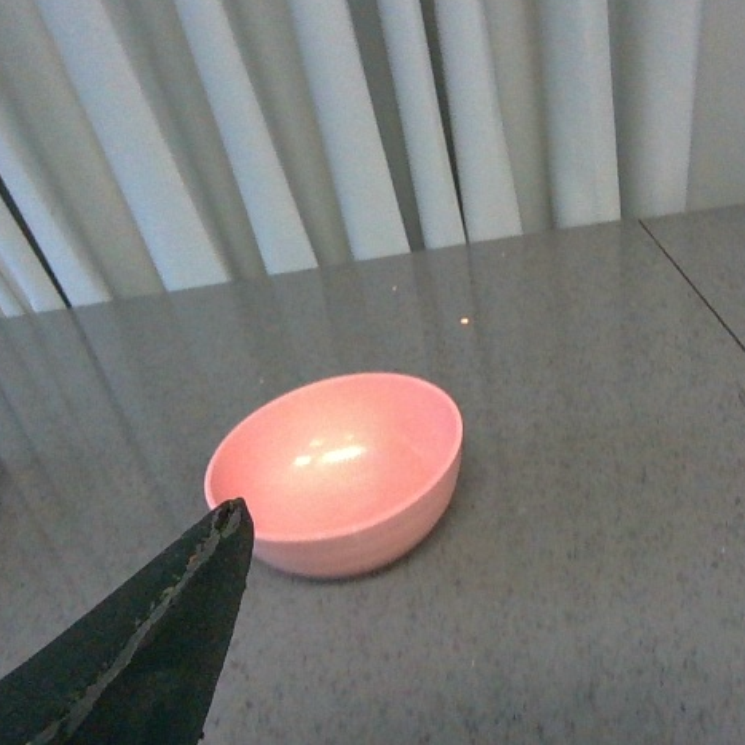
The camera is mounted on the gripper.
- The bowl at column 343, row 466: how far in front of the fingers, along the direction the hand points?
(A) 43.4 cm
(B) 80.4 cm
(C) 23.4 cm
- (C) 23.4 cm
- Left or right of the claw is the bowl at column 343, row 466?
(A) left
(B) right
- (A) left
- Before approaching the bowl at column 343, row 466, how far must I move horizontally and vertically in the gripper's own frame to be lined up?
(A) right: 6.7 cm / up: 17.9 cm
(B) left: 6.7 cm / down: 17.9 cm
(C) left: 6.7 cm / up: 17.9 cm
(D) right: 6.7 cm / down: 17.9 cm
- (B) left: 6.7 cm / down: 17.9 cm
